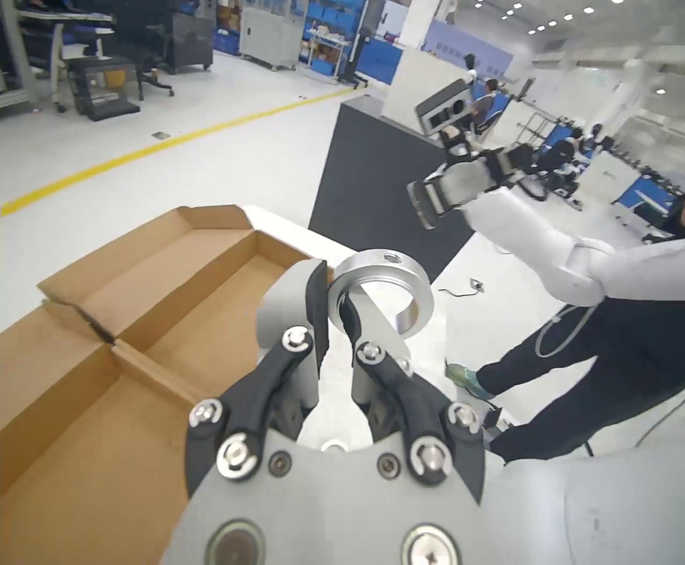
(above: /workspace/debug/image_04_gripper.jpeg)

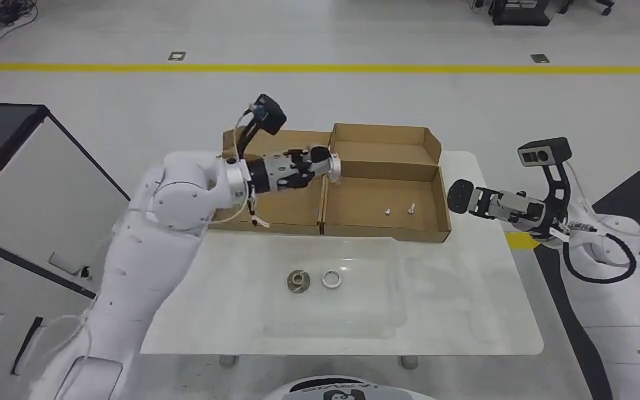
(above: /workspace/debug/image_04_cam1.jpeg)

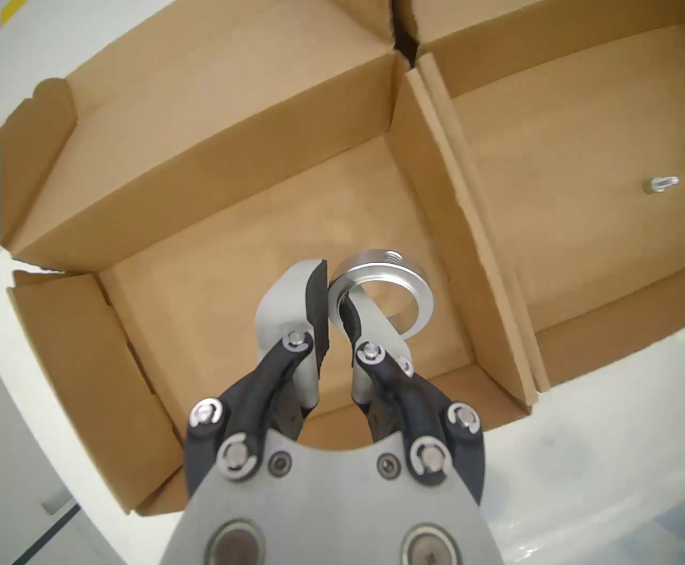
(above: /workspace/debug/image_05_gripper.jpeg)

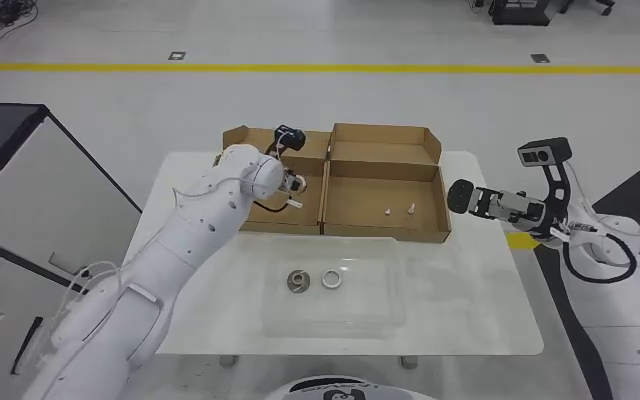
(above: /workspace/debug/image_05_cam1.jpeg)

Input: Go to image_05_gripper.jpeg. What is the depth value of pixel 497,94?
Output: around 0.19m
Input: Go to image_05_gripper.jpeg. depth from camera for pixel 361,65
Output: around 0.14m
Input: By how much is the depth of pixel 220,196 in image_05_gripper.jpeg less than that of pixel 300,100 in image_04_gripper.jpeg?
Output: 3.68m
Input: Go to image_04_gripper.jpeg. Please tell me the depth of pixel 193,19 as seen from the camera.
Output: around 2.87m
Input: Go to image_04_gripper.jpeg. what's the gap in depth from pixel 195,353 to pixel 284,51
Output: around 4.21m
